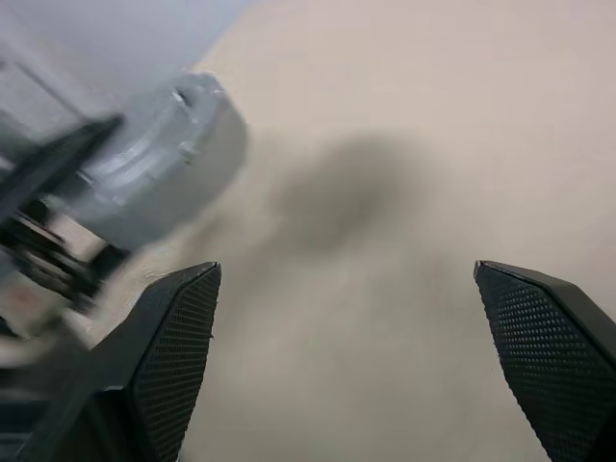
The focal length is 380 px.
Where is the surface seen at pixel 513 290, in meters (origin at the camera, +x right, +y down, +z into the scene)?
(0.047, 0.013, 0.085)

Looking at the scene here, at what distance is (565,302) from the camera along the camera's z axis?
7.0cm

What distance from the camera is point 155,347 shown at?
62 millimetres

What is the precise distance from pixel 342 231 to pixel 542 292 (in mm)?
144

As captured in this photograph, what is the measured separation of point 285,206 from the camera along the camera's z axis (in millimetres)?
251

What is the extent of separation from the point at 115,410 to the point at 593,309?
83 millimetres

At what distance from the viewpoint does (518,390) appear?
82 mm

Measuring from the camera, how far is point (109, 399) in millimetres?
55

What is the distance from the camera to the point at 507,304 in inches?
3.43

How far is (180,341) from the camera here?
0.239 feet

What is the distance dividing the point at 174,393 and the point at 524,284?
0.074m

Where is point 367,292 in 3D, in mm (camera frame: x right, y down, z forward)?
(31, 30, 183)

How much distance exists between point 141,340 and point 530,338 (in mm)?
76

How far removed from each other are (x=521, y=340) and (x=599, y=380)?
21mm

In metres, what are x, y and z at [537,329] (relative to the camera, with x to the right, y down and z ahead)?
(0.047, 0.020, 0.076)

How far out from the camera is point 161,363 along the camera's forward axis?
0.211 ft

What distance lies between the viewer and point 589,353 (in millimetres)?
62
